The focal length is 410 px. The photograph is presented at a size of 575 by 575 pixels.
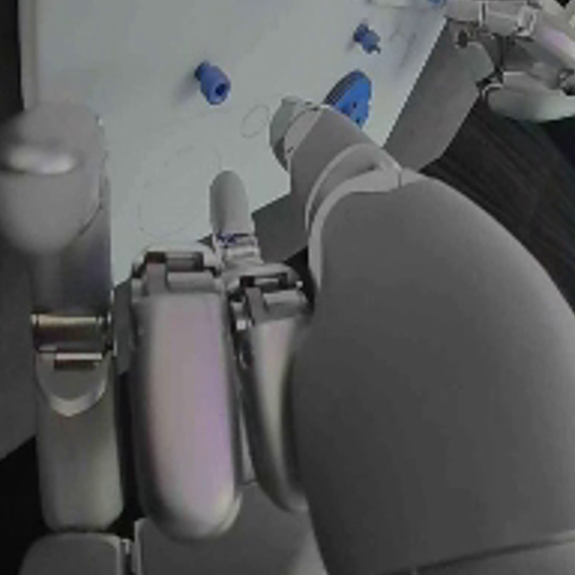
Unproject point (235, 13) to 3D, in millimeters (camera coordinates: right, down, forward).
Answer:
(-26, -97, 163)

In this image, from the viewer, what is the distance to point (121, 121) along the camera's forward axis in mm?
159

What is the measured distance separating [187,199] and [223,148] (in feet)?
0.114

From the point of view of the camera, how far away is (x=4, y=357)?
0.222 metres

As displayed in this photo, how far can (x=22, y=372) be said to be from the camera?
24.5 cm

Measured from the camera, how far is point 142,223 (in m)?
0.236

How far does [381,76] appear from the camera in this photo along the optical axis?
1.109ft

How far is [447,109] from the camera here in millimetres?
609

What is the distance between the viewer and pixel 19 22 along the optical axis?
0.116 m

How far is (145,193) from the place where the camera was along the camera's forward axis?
0.720 ft

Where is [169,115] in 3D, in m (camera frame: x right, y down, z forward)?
(-0.056, -0.063, 0.178)

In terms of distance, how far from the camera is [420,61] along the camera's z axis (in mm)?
379

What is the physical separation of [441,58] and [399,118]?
0.266 feet

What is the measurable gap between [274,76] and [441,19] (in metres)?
0.239

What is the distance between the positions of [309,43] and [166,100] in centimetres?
10.0

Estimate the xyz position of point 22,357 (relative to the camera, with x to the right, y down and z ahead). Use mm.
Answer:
(-174, 40, 236)
